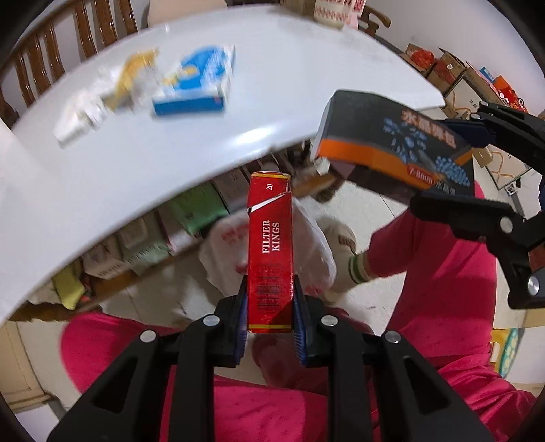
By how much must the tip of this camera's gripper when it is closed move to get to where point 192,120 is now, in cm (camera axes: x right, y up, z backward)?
(-6.4, 12.4, -1.7)

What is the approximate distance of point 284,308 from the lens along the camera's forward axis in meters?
0.097

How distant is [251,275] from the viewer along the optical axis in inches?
4.02

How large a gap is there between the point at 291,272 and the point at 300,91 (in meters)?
0.171

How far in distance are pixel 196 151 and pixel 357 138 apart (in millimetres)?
111

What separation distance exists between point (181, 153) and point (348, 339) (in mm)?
154

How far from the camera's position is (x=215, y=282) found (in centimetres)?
40.6

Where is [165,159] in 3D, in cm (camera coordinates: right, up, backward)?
(-7.8, 5.2, -13.6)

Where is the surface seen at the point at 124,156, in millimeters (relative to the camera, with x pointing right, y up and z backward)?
(-119, 59, -133)

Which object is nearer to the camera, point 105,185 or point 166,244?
point 105,185

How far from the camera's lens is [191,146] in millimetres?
140

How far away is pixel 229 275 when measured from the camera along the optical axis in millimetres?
424

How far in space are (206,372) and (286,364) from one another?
1.199 feet

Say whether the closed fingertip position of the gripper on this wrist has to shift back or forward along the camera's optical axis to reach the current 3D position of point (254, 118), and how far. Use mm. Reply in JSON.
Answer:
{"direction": "forward", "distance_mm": 23}

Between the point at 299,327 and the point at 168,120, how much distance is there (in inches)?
7.04

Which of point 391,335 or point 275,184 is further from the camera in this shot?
point 275,184

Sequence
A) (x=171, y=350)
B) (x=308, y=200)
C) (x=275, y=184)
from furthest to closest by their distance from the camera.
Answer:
(x=308, y=200) → (x=275, y=184) → (x=171, y=350)

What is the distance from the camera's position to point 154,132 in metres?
0.142

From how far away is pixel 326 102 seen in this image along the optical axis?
0.169 meters

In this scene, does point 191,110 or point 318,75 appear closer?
point 191,110

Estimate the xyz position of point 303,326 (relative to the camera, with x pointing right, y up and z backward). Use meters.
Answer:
(0.014, -0.040, -0.078)

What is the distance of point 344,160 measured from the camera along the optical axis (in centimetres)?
8.2

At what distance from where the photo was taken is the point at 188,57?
0.485 ft

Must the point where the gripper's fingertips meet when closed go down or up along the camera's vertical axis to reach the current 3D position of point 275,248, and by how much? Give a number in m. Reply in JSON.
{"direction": "up", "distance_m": 0.025}

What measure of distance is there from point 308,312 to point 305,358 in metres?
0.022

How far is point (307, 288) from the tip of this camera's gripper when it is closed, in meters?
0.341

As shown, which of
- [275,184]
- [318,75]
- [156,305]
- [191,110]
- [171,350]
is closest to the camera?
[171,350]
